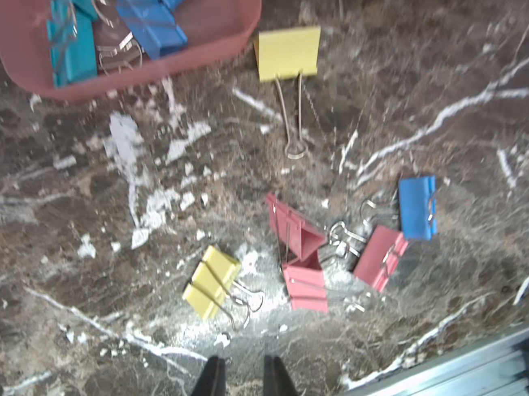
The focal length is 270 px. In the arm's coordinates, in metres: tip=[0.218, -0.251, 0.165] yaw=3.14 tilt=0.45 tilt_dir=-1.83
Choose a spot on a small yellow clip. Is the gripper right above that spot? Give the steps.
Small yellow clip: at (211, 280)
Where the gripper would land: (225, 272)
Error right in the picture ≈ -0.011 m
Error up in the picture ≈ -0.007 m
Picture right, in the arm's axes = (cos(yaw), sin(yaw)) = (cos(3.14), sin(3.14)) = (-1.000, 0.002)
Picture up, in the arm's axes = (-sin(yaw), cos(yaw)) = (-0.002, -1.000)
Move = error right × picture right + error up × picture up = -0.011 × (-1.000, 0.002) + (-0.007) × (-0.002, -1.000) = (0.011, 0.007) m
New position = tip + move = (0.218, -0.251) + (0.011, 0.007) = (0.229, -0.244) m
Length of the move = √(0.011² + 0.007²) = 0.013 m
Lined up (within 0.02 m)? 0.013 < 0.02, so yes
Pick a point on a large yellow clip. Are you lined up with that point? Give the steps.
Large yellow clip: at (289, 53)
Where the gripper would land: (225, 272)
Error right in the picture ≈ 0.054 m
Error up in the picture ≈ 0.170 m
Picture right, in the arm's axes = (cos(yaw), sin(yaw)) = (cos(3.14), sin(3.14)) = (-1.000, 0.002)
Picture up, in the arm's axes = (-sin(yaw), cos(yaw)) = (-0.002, -1.000)
Move = error right × picture right + error up × picture up = 0.054 × (-1.000, 0.002) + 0.170 × (-0.002, -1.000) = (-0.054, -0.170) m
New position = tip + move = (0.218, -0.251) + (-0.054, -0.170) = (0.164, -0.421) m
Length of the move = √((-0.054)² + (-0.170)²) = 0.178 m
Lined up (within 0.02 m)? 0.178 ≥ 0.02, so no
